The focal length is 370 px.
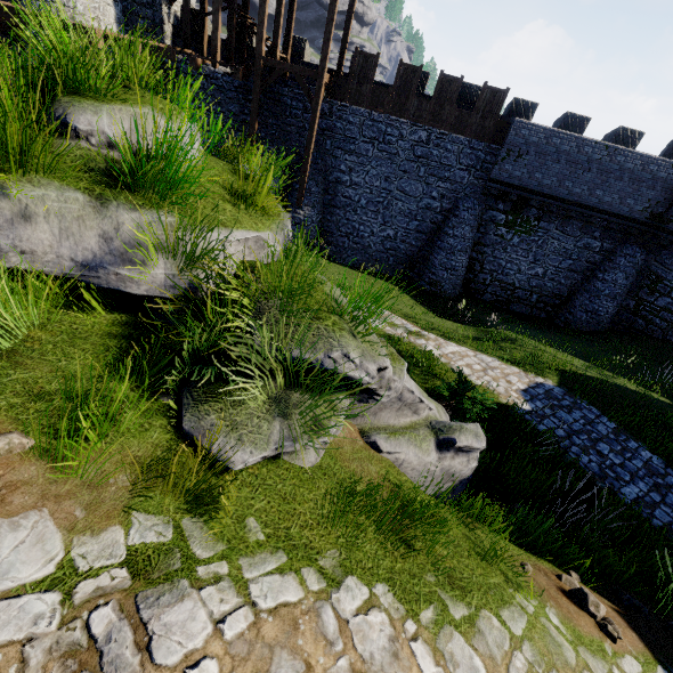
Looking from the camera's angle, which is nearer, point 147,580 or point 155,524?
point 147,580

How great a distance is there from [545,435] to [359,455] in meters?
7.11

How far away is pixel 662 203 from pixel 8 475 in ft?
77.7

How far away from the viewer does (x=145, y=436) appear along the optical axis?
9.47 ft

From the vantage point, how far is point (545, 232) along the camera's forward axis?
19.1m

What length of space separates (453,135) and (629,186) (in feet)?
27.4

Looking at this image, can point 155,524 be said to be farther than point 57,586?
Yes

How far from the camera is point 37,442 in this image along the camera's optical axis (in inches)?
93.3

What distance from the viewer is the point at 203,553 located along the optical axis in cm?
239

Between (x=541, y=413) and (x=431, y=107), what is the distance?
48.0 feet

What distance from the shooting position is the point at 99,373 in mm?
3002

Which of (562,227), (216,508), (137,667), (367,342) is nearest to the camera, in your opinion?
(137,667)

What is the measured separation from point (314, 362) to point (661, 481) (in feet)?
34.4

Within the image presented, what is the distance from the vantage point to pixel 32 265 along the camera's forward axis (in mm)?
3032

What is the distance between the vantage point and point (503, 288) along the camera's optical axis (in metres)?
21.1

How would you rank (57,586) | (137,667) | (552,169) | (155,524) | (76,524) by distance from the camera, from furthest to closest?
1. (552,169)
2. (155,524)
3. (76,524)
4. (57,586)
5. (137,667)

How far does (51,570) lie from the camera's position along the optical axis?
1995 mm

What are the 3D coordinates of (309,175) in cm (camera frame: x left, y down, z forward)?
(142, -853, 1914)

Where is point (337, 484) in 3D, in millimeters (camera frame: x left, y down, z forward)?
(-5, 1467, 3651)

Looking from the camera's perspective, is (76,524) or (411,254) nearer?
(76,524)

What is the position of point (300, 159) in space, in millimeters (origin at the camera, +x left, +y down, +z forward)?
(1923, -9494, 19375)

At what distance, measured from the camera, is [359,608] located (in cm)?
252

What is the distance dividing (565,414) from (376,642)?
1011cm
